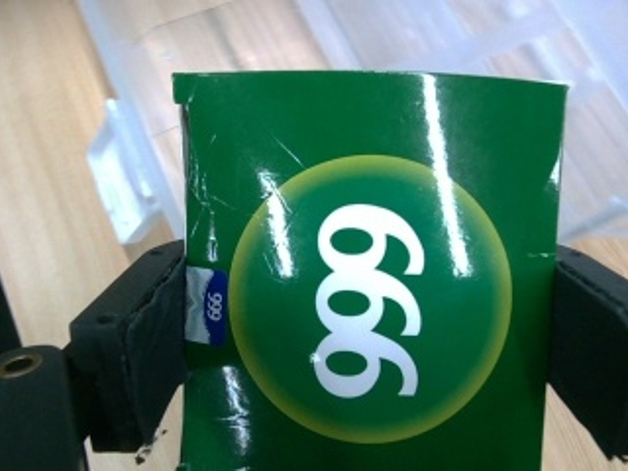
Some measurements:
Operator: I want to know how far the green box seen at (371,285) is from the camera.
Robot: 8 centimeters.
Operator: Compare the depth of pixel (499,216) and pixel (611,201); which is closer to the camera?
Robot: Pixel (499,216) is nearer.
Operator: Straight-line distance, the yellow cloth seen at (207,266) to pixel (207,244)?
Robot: I don't see the yellow cloth anywhere in the frame.
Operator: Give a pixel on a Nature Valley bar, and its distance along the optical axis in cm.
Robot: This image doesn't seem to have a Nature Valley bar in it.
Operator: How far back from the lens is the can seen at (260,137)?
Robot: I can't answer that: there isn't a can in the photo.
